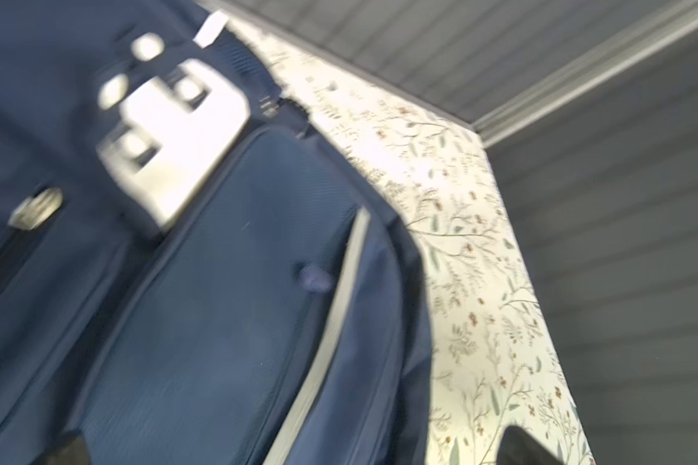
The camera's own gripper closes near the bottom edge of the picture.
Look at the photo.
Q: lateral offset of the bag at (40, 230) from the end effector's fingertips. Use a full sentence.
With respect to the gripper tips, the lateral displacement of the bag is 112 millimeters to the left.
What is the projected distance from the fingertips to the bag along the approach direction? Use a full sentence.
The along-axis distance from the fingertips to the bag works out to 104 millimeters.
